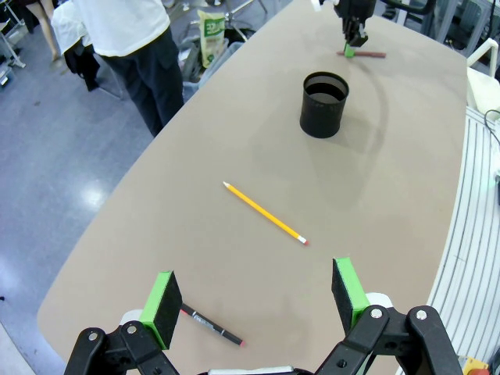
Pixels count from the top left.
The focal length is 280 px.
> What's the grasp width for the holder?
0.07 m.
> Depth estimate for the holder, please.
0.45 m.
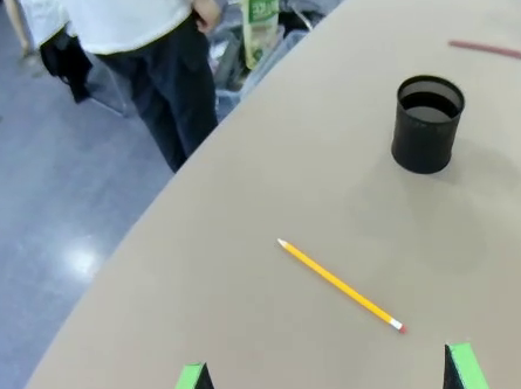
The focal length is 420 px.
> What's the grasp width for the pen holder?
0.07 m.
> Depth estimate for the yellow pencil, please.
0.48 m.
